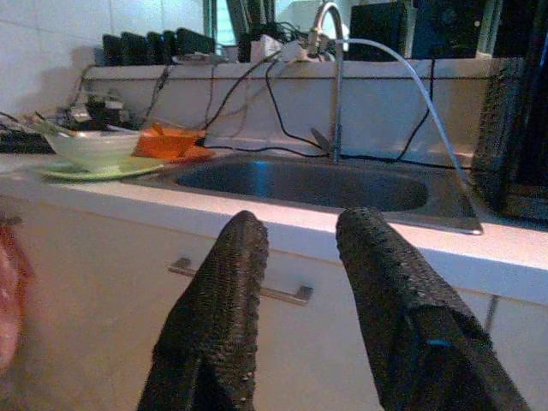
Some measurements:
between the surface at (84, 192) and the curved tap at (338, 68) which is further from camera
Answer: curved tap at (338, 68)
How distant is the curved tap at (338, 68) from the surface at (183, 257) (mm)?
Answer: 556
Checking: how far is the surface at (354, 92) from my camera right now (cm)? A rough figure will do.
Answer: 81
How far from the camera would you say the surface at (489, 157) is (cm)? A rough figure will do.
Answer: 51
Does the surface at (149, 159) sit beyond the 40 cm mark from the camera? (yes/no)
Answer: yes
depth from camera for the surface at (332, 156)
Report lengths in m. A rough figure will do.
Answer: 0.84
